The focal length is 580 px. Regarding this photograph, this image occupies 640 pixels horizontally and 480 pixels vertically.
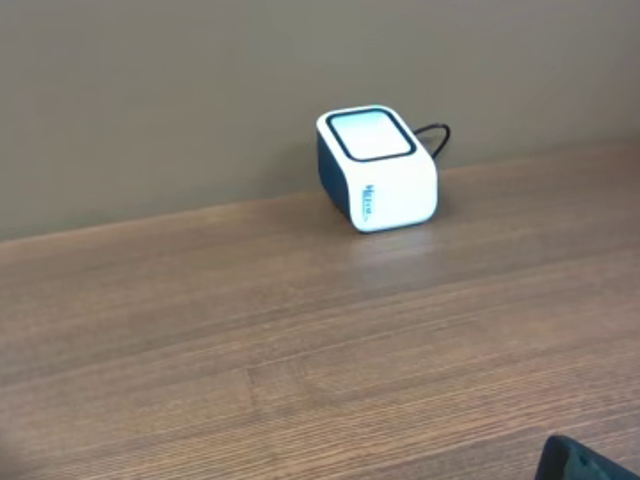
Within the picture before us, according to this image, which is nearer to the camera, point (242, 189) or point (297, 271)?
point (297, 271)

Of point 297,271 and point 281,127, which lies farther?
point 281,127

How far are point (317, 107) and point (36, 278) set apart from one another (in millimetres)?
343

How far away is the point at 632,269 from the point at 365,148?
0.805ft

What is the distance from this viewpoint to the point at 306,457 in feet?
1.04

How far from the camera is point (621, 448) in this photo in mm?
325

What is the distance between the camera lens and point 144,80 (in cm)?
56.9

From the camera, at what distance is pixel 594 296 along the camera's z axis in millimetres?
459

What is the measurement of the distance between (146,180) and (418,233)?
0.29 m

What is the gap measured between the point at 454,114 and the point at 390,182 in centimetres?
20.1

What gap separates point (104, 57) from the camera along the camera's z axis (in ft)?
1.79

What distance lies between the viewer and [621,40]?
0.73 metres

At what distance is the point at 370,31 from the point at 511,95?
19.7 centimetres

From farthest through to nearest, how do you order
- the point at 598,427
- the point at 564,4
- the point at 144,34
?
the point at 564,4 → the point at 144,34 → the point at 598,427

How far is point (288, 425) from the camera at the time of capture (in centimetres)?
33.8

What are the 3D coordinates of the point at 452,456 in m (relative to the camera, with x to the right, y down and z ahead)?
(0.071, 0.118, 0.319)

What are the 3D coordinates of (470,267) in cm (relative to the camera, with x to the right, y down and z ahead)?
(12.3, 2.4, 50.0)

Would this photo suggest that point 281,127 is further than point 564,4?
No

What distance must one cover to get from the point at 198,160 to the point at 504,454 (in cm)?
43.1

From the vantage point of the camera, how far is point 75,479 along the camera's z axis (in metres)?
0.30

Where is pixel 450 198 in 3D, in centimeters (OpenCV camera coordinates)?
(13.5, -4.3, 63.0)

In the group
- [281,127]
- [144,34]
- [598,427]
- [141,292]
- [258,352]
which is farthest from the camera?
[281,127]

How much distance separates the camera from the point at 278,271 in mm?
500
